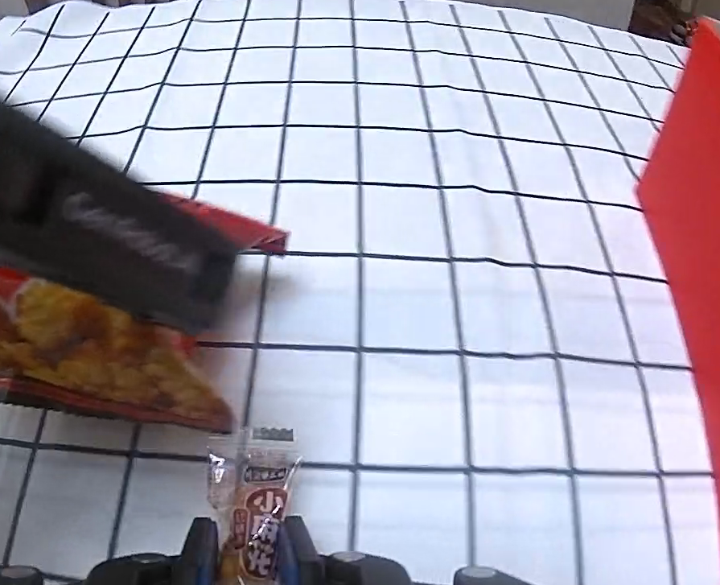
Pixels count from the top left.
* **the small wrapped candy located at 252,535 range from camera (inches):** 5.0
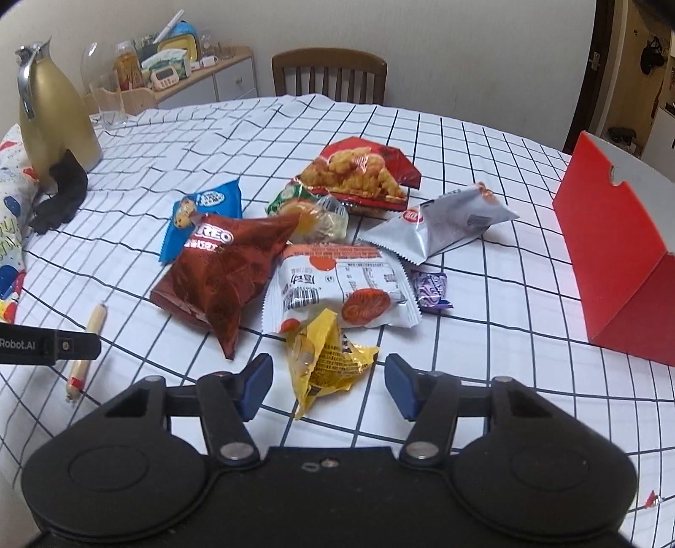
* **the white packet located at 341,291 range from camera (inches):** 7.4
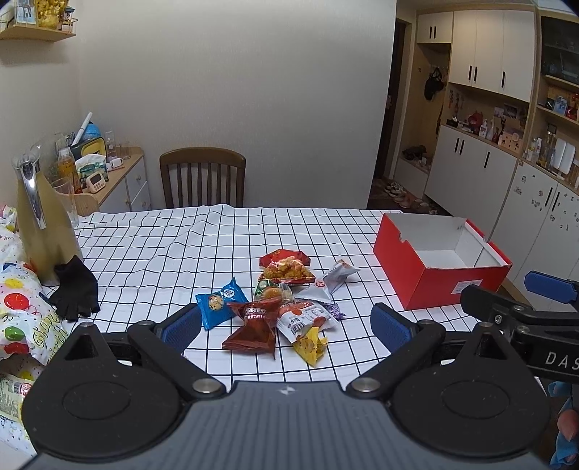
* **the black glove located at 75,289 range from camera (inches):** 16.7
